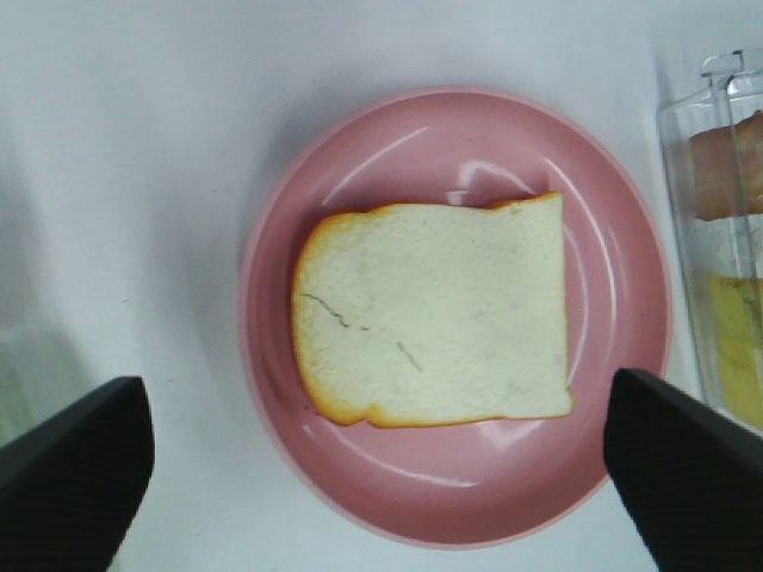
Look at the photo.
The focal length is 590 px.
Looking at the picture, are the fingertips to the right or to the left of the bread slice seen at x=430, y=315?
Left.
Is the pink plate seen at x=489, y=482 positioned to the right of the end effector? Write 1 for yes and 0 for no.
1
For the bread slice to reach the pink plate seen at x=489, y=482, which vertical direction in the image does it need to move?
Down.
